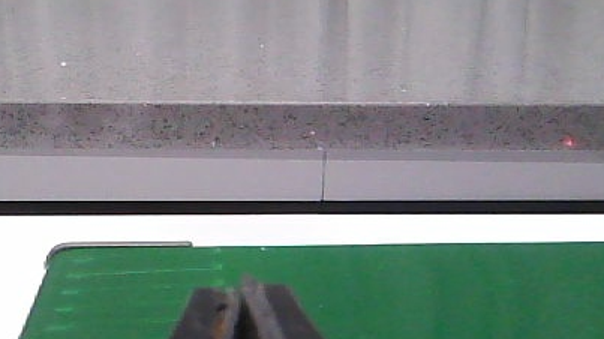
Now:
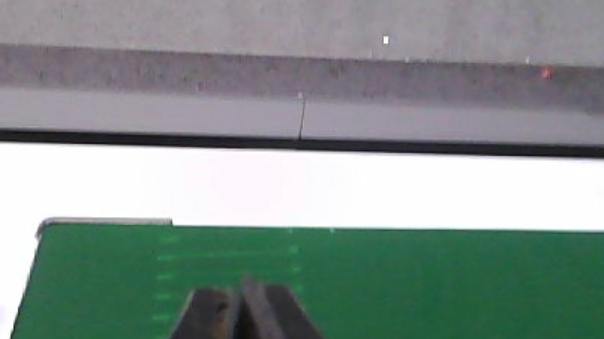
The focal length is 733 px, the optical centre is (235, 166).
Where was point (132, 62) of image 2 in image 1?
[147, 117]
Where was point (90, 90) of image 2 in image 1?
[104, 151]
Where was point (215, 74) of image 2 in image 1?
[231, 127]
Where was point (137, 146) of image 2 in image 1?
[152, 211]
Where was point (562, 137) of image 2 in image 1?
[599, 186]
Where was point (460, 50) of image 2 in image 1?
[481, 96]
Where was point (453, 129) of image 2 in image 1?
[482, 181]
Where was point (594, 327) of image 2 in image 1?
out of view
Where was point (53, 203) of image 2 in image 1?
hidden
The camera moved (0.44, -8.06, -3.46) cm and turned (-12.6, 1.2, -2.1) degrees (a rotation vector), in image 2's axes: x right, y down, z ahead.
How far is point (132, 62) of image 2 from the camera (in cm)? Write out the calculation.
In image 1: (147, 117)
Lens distortion: small
Without the rotation = (147, 117) rotated by (12.6, -1.2, 2.1) degrees = (132, -54)
Shift in y = -54 - 62 = -116 px
Pixels from centre = -54 - 166 = -220 px
Depth = (focal length * move down - pixels from centre * move ahead) / shift = (733 * (-8.06) - (-220) * (-3.46)) / (-116) = (-5907.98 - 761.2) / (-116) = -6669.18 / (-116) = 57.5 cm
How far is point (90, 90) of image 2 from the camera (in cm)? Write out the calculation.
In image 1: (104, 151)
Lens distortion: small
Without the rotation = (104, 151) rotated by (12.6, -1.2, 2.1) degrees = (88, -19)
Shift in y = -19 - 90 = -109 px
Pixels from centre = -19 - 166 = -185 px
Depth = (focal length * move down - pixels from centre * move ahead) / shift = (733 * (-8.06) - (-185) * (-3.46)) / (-109) = (-5907.98 - 640.1) / (-109) = -6548.08 / (-109) = 60.1 cm
